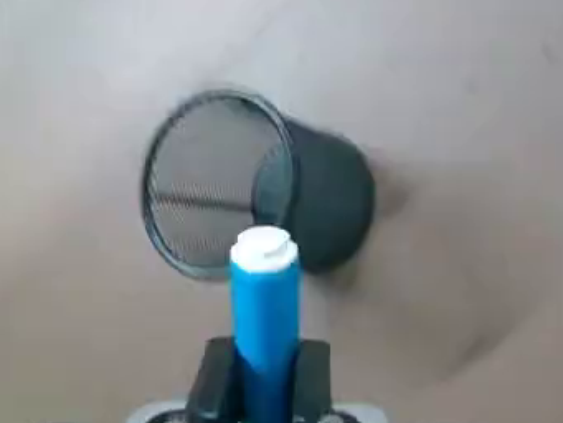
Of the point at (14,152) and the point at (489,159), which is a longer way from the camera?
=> point at (14,152)
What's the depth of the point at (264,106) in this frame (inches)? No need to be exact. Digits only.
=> 11
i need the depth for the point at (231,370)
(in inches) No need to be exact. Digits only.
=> 6
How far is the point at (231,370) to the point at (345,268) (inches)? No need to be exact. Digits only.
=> 9
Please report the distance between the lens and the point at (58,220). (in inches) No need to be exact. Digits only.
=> 19
